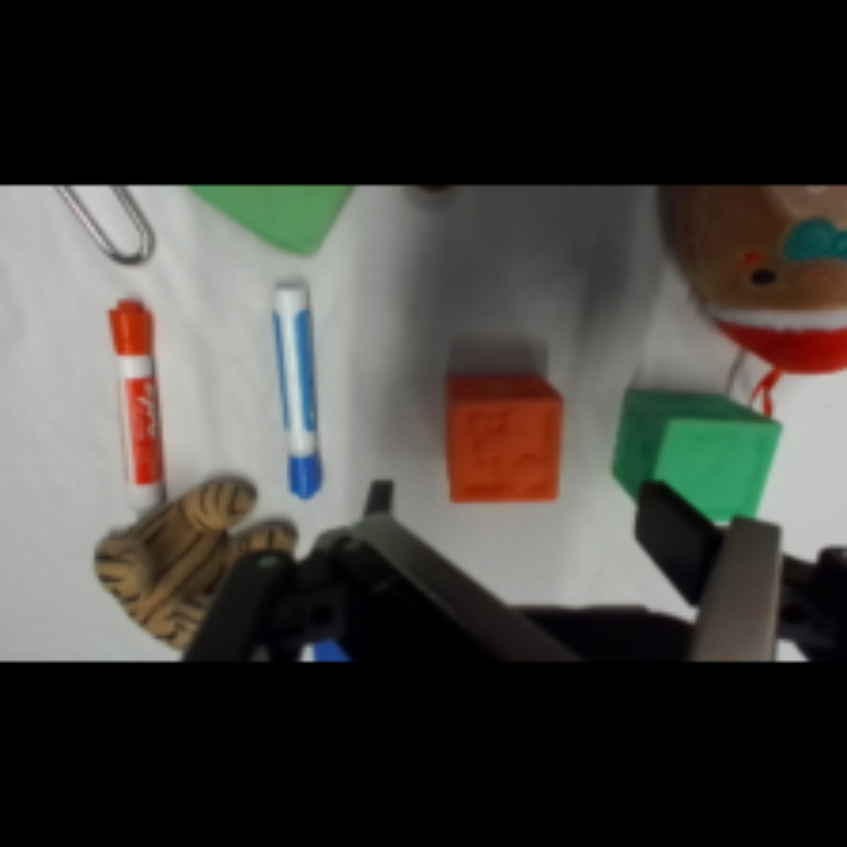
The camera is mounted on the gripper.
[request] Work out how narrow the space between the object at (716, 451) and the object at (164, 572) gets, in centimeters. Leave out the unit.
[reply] 20.2
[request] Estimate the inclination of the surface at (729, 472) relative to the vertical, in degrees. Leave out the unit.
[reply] 84
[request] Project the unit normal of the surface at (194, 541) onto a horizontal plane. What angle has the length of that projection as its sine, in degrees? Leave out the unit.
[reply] 66
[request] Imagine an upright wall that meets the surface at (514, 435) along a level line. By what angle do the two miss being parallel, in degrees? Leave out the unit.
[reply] 90
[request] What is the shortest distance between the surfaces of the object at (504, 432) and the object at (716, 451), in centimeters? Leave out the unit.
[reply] 4.8
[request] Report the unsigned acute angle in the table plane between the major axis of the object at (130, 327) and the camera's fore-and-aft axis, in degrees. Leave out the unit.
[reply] 2
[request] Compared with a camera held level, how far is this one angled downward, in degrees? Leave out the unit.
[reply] 72
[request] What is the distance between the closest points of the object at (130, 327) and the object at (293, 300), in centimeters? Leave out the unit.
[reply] 7.4
